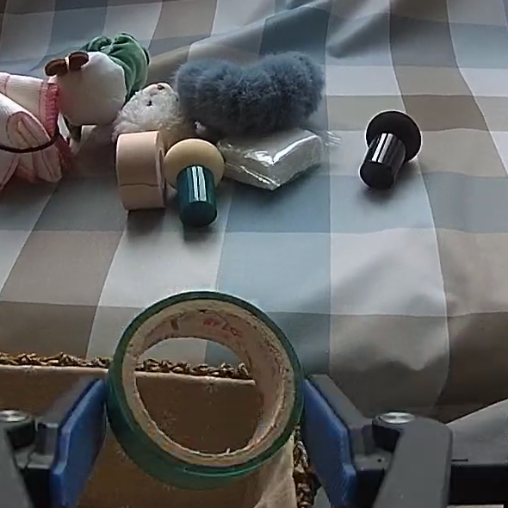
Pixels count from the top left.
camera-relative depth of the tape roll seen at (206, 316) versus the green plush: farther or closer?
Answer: closer
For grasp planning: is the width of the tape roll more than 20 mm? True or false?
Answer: True
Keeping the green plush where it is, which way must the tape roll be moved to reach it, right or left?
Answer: left
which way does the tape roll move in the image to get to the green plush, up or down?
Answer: up
